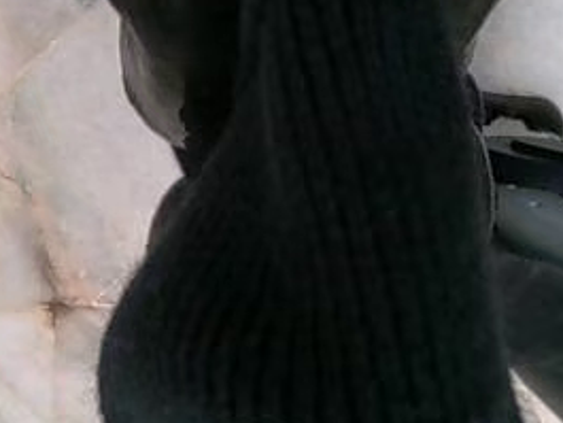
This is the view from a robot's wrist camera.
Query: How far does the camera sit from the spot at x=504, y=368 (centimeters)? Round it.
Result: 6 centimeters
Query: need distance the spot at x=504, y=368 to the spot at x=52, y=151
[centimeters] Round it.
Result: 81 centimeters
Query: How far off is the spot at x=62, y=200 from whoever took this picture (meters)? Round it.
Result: 0.85 meters
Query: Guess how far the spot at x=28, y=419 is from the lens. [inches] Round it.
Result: 37 inches
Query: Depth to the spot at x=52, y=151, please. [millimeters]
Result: 832 millimeters
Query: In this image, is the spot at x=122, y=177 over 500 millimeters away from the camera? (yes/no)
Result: yes
